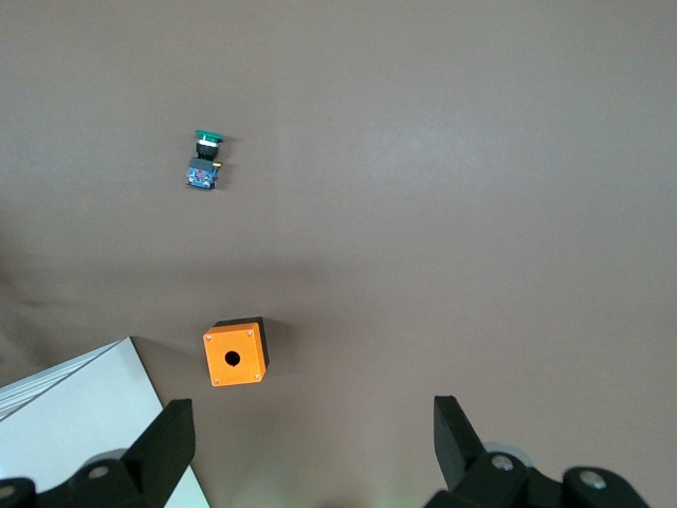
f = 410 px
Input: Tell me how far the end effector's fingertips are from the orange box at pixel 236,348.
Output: 432 mm
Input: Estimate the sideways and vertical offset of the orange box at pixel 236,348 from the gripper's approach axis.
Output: left 131 mm, down 116 mm
